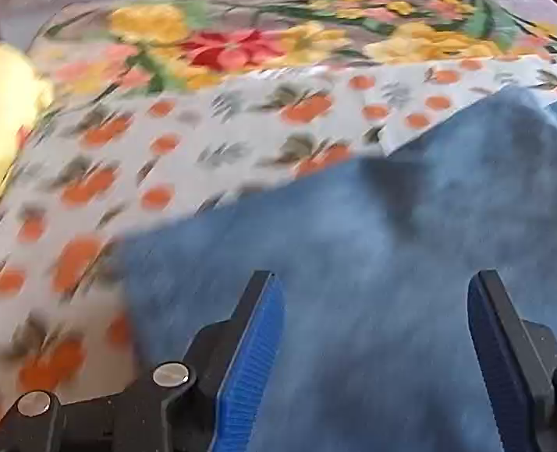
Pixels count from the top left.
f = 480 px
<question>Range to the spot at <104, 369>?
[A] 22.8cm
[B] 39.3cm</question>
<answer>[A]</answer>
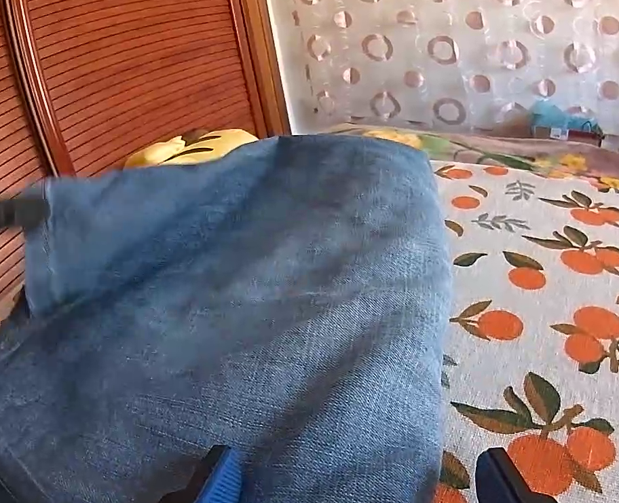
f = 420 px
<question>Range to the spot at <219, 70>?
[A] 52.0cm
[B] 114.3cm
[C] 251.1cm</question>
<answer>[B]</answer>
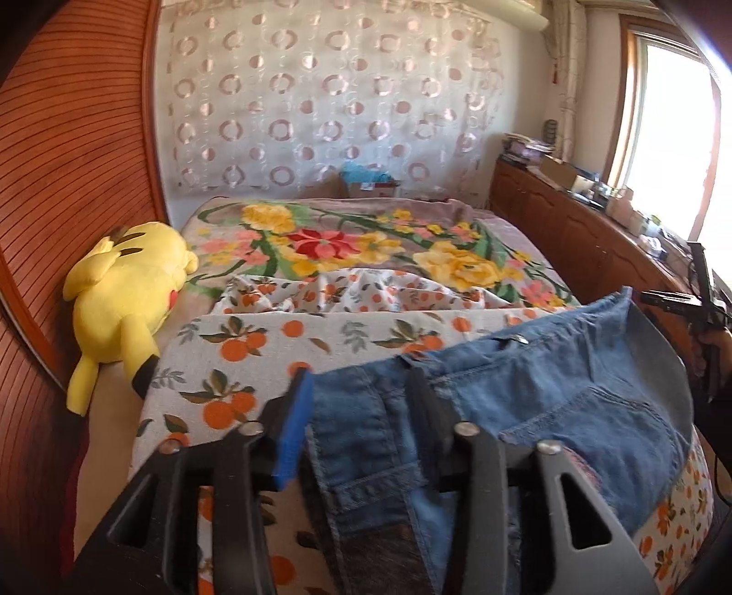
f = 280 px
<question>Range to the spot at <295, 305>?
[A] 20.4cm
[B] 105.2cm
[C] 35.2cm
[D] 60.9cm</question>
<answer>[D]</answer>
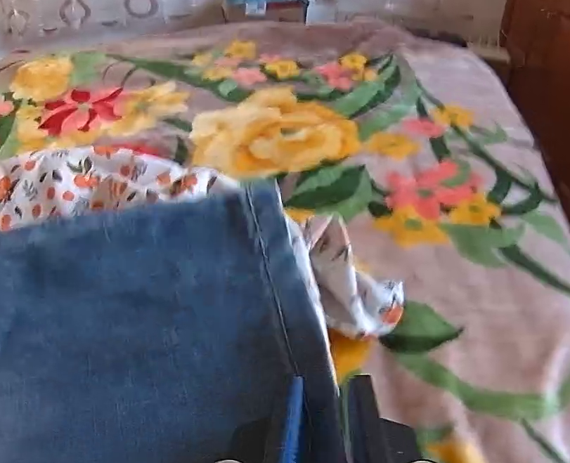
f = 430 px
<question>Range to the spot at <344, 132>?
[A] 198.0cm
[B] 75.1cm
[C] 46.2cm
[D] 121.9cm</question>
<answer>[B]</answer>
